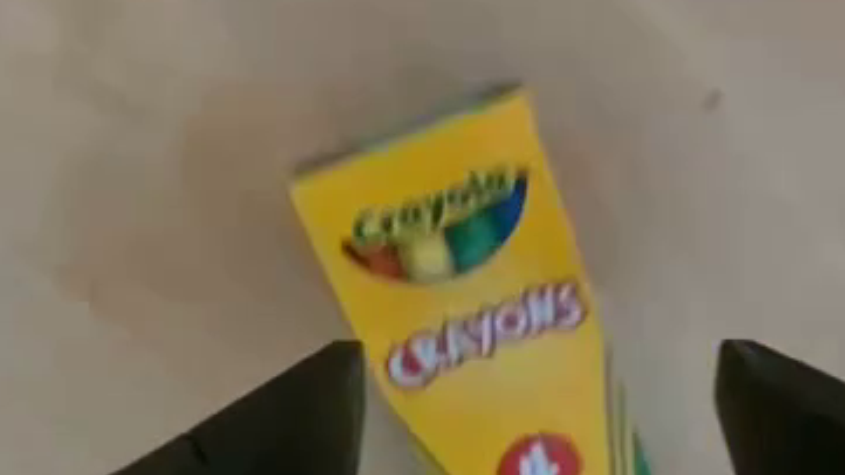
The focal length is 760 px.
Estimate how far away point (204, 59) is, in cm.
11.3
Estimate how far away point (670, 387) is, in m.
0.143
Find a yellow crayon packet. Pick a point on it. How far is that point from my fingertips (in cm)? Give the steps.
Where the fingertips would meet: pixel (541, 367), depth ≈ 10.9 cm
Yellow crayon packet: pixel (488, 366), depth ≈ 12.7 cm
Ahead = object depth − fingertip depth = 12.7 − 10.9 = 1.8 cm
Right of the fingertips ≈ -0.7 cm
Down from the fingertips ≈ 0.3 cm
Distance = √(ahead² + right² + down²) = √(1.8² + (-0.7)² + 0.3²) = 2.0 cm
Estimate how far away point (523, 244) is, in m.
0.123
